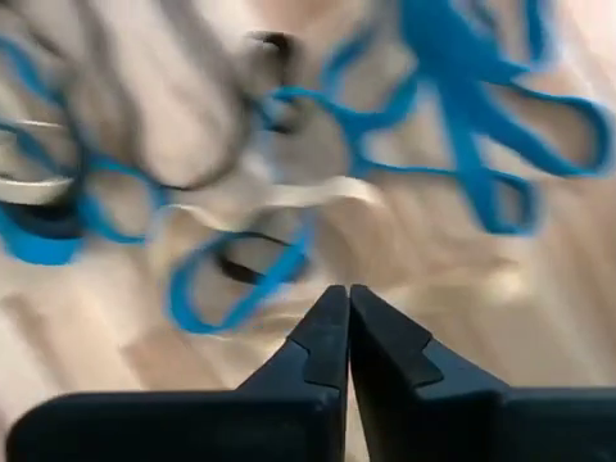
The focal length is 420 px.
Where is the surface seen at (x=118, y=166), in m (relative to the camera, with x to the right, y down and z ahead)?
(-0.108, -0.037, 0.238)

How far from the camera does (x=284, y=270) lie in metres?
0.209

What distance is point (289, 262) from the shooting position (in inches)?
8.23

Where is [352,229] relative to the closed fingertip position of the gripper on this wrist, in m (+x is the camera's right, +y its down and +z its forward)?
(0.014, -0.020, 0.125)

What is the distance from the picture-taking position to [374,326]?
0.079 m

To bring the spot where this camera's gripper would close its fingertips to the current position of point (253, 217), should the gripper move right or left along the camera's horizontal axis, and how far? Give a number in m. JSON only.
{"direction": "left", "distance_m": 0.039}

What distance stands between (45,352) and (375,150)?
0.230 m

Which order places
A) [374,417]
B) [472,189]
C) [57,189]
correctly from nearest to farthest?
[374,417]
[472,189]
[57,189]

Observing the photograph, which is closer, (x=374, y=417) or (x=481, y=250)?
(x=374, y=417)

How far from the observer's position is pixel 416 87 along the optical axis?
221 millimetres

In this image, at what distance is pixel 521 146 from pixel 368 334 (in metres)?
0.173

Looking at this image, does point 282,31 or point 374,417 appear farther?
point 282,31

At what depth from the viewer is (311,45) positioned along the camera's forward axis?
22.7 cm

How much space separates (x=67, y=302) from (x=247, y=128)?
0.490 feet

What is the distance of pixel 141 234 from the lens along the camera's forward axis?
0.791ft

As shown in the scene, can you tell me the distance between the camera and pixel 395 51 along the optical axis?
22.4cm

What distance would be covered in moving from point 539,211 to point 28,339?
0.308 m

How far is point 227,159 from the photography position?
0.773ft

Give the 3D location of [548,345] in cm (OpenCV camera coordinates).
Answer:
(13.6, 6.5, 23.3)

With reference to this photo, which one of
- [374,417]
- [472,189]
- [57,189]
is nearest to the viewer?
[374,417]

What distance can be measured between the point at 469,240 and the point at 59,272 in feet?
0.783

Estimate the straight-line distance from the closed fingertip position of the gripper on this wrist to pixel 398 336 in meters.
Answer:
0.035

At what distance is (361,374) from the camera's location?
86 mm

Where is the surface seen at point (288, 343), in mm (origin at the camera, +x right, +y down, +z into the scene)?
(-3, 19, 72)

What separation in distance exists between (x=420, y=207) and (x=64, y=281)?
21.2 centimetres

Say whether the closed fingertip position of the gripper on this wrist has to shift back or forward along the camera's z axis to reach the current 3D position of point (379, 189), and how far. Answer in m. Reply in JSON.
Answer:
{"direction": "forward", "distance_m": 0.123}
